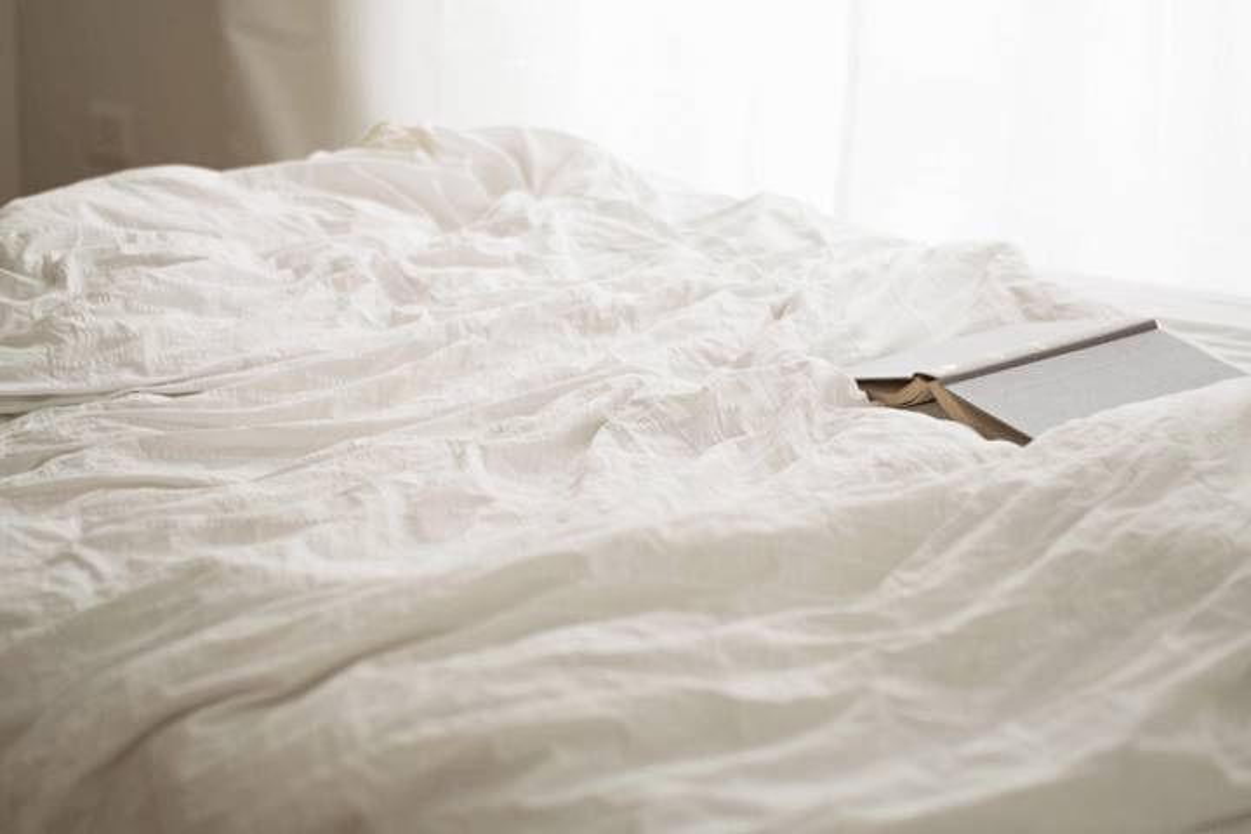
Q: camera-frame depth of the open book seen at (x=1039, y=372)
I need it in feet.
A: Approx. 4.1 ft.
